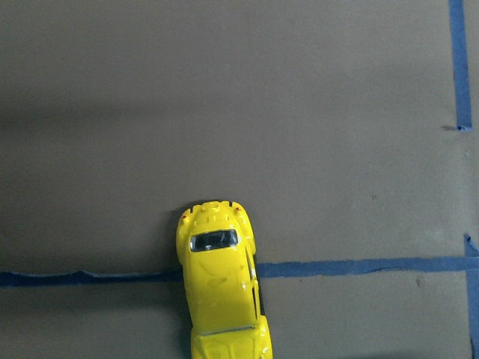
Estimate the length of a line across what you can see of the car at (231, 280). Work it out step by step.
Physical span ~ 4.1 cm
Edges: (185, 288), (257, 277)
Apparent span = sqrt((257 - 185)**2 + (288 - 277)**2) = 73 px
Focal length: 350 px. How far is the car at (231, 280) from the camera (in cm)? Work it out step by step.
Distance = focal length * physical span / apparent span = 350 * 4.1 / 73 = 19.7 cm
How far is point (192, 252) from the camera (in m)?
0.19
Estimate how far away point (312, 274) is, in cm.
22.6
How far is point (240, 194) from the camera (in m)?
0.23
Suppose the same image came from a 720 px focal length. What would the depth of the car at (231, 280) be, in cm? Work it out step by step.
Distance = focal length * physical span / apparent span = 720 * 4.1 / 73 = 40.4 cm
